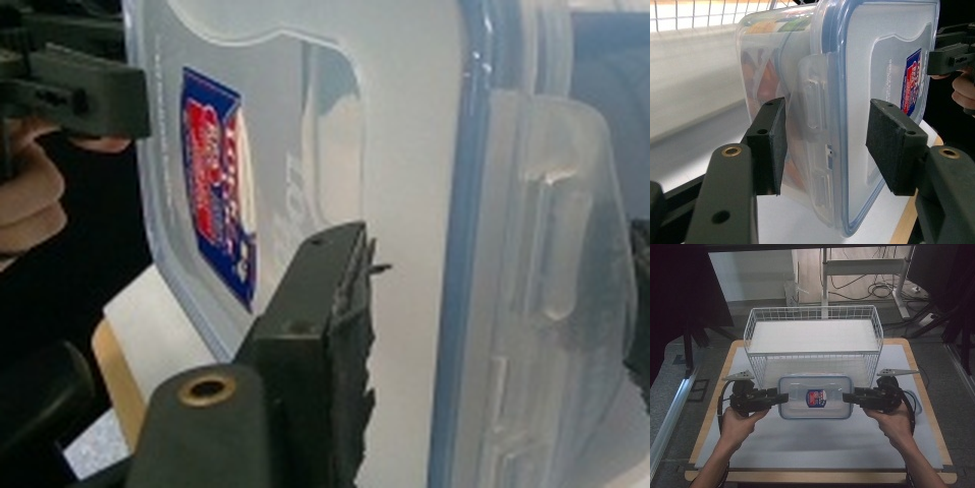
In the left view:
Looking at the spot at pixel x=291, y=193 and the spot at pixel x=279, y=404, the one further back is the spot at pixel x=291, y=193.
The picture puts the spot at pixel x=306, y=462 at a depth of 74 mm.
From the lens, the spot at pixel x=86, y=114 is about 236 mm away.
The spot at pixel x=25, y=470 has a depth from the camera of 468 mm.
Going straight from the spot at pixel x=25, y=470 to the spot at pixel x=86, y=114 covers 321 mm.
